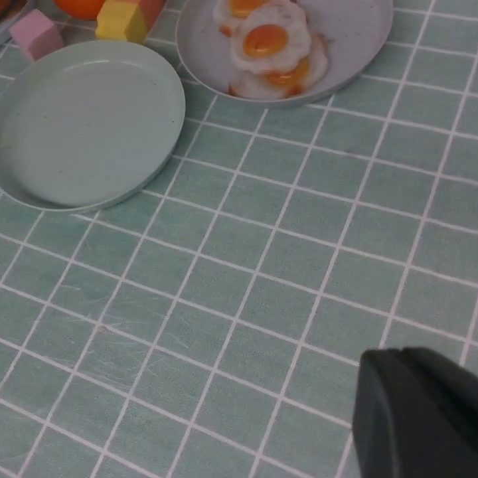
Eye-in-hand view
> What does the grey plate at [83, 127] measure across? Answer in metres.
0.184 metres.
> Looking at this photo, what's the depth of the grey plate at [83, 127]? Answer in metres.
0.547 metres.
